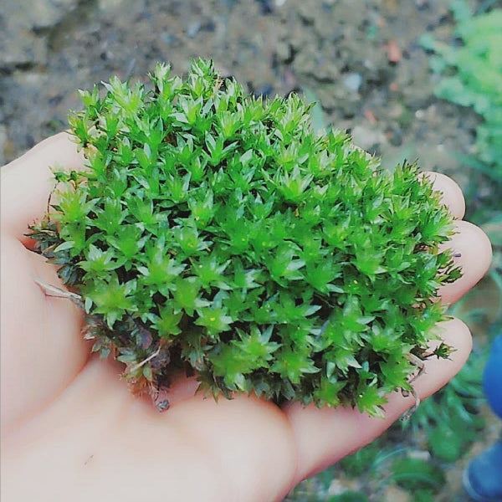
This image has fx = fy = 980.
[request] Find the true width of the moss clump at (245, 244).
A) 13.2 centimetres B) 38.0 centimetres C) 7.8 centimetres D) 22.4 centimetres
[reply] C) 7.8 centimetres
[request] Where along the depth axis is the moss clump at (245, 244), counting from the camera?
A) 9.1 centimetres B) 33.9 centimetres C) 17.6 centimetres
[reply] C) 17.6 centimetres
